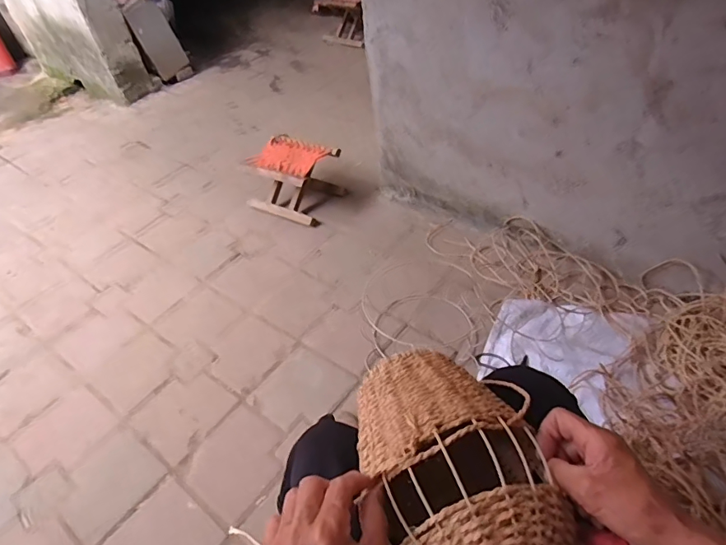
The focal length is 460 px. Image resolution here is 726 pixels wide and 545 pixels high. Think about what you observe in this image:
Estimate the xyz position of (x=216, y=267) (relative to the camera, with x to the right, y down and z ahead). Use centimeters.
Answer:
(-46.1, -1.4, 146.7)

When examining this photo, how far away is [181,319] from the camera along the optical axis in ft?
4.360

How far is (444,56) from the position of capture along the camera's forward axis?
1.179m

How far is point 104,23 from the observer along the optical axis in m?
2.236

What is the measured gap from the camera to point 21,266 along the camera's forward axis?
1.592 meters

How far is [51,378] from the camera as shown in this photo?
4.022ft

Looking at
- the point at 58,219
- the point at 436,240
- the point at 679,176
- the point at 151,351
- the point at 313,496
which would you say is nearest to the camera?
the point at 313,496

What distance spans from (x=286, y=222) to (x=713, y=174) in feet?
3.879

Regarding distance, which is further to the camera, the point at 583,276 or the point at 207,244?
the point at 207,244

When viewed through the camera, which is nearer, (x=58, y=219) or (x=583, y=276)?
(x=583, y=276)

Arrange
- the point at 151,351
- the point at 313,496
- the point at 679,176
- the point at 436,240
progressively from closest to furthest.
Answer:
the point at 313,496
the point at 679,176
the point at 151,351
the point at 436,240

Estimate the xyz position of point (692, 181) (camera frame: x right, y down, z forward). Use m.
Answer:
(0.732, -0.202, 1.033)

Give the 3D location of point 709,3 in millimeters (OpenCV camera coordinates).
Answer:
(603, -468, 810)

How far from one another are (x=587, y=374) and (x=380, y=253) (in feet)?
2.184

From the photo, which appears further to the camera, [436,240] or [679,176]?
[436,240]

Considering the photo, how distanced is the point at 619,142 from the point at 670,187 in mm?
154

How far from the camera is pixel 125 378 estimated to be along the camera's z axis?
3.930 feet

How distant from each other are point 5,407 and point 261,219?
891mm

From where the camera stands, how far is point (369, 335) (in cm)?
115.6

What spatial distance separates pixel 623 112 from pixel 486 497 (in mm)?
982

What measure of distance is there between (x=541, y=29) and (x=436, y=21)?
253 millimetres

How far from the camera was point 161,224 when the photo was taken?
169.4cm

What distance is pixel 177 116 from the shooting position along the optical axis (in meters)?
2.298
